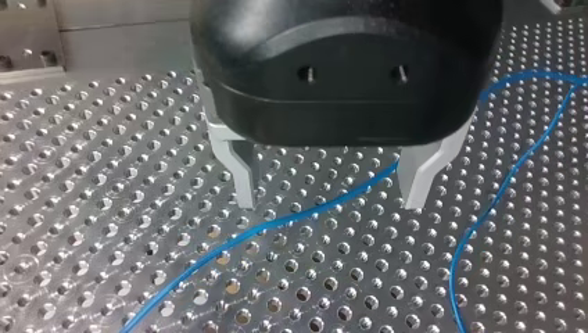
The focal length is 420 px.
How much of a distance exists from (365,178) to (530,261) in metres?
0.136

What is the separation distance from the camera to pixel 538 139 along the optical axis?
395mm

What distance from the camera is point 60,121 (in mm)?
308

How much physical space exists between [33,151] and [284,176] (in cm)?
17.2

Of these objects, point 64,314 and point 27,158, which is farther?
point 27,158

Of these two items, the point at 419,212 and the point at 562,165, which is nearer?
the point at 419,212

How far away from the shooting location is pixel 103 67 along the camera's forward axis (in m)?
0.343

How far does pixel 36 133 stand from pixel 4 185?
0.045 meters

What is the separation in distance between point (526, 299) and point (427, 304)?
76 millimetres

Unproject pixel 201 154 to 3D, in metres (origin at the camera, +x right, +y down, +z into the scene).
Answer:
(-0.072, -0.018, 0.312)

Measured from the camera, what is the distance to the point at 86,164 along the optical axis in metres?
0.290

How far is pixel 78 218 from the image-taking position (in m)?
0.267

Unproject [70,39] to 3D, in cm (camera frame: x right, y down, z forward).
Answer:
(-19.1, -11.7, 35.3)

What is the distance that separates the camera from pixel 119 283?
24.9 cm

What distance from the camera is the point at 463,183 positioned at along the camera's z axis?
347 millimetres

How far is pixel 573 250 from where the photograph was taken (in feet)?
1.091

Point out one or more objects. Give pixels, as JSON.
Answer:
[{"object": "cable", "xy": [305, 214]}]

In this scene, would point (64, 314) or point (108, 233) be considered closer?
point (64, 314)
